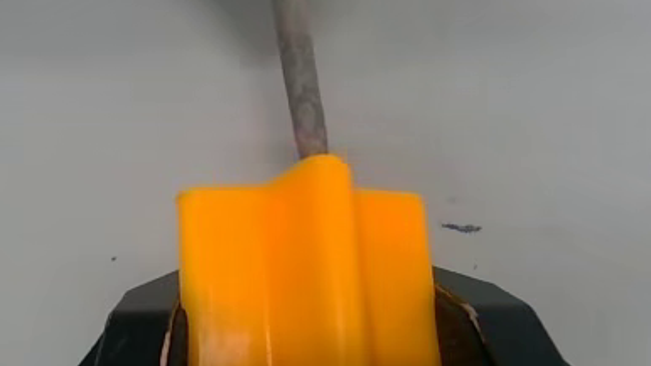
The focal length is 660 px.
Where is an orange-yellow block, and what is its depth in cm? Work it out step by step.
Pixel: (304, 269)
Edge pixels: (183, 302), (432, 283)
Size in the image = √((432 − 183)² + (302 − 283)²) = 250 px
True size ≈ 3.2 cm
Depth = focal length × true size / size in the image = 660 × 3.2 / 250 = 8.4 cm
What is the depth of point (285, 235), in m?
0.082
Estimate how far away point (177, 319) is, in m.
0.078
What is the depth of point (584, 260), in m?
0.105
